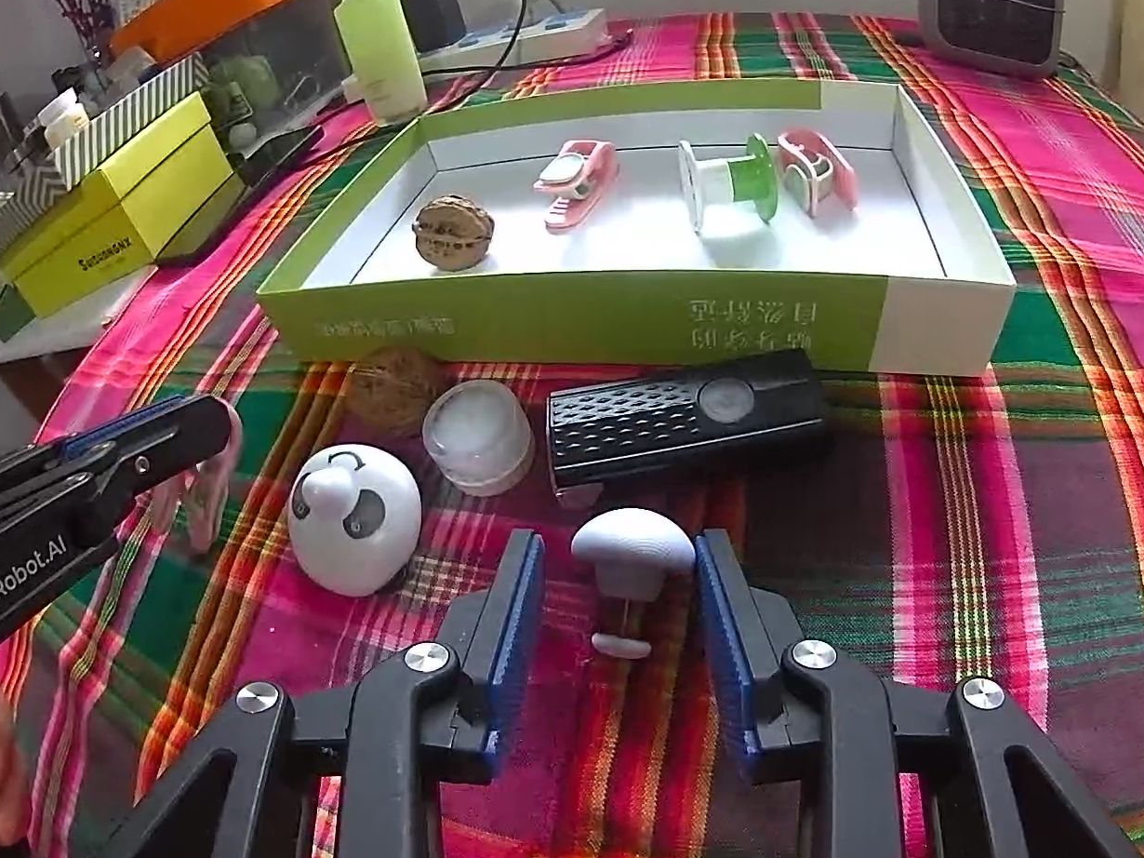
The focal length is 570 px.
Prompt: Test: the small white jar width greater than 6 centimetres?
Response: No.

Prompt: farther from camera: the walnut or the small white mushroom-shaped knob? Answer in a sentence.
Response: The walnut is more distant.

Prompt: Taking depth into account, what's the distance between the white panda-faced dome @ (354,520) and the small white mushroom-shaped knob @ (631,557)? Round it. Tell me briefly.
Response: Best guess: 7 centimetres.

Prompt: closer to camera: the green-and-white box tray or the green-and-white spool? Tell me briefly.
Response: Should be the green-and-white box tray.

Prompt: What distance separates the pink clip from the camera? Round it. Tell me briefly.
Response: About 22 centimetres.

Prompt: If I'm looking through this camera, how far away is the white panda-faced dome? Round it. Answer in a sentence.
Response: It's about 13 centimetres away.

